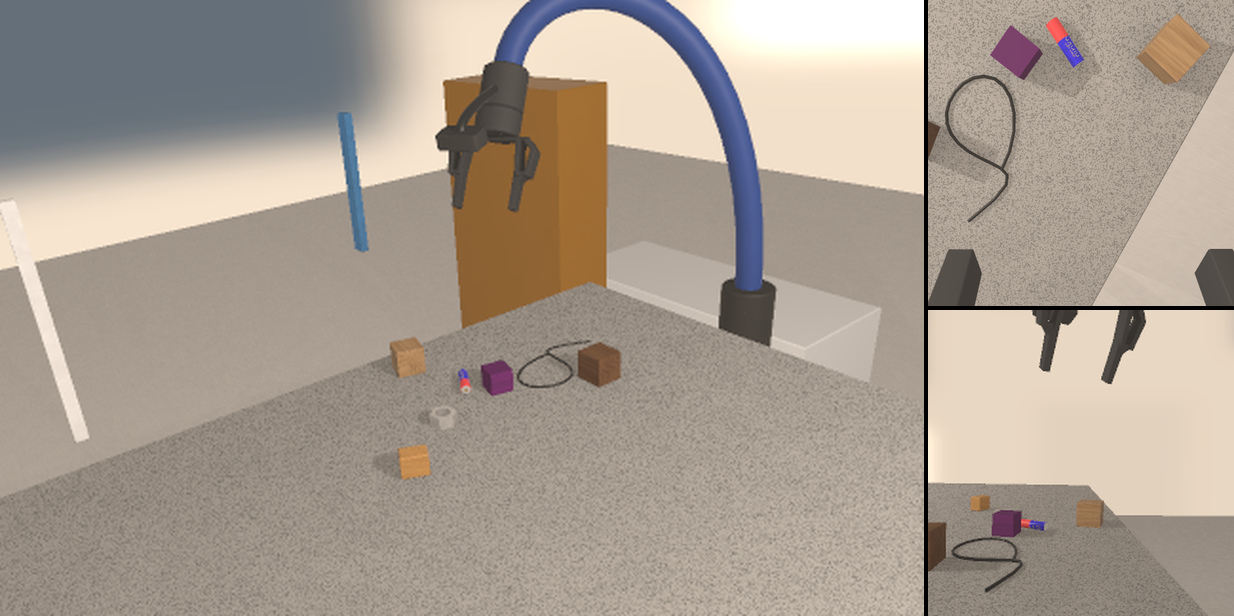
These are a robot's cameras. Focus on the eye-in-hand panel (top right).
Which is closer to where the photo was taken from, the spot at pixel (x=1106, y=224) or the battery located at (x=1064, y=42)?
the battery located at (x=1064, y=42)
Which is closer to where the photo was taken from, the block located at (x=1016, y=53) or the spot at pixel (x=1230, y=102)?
the block located at (x=1016, y=53)
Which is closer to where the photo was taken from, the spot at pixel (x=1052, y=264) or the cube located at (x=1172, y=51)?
the cube located at (x=1172, y=51)
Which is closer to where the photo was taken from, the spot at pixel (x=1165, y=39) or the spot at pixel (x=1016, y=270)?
the spot at pixel (x=1165, y=39)
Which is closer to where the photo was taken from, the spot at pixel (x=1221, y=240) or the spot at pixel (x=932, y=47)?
the spot at pixel (x=932, y=47)
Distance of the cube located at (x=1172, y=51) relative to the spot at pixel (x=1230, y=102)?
around 1079 millimetres
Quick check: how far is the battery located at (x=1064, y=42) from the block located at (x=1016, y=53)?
around 52 millimetres
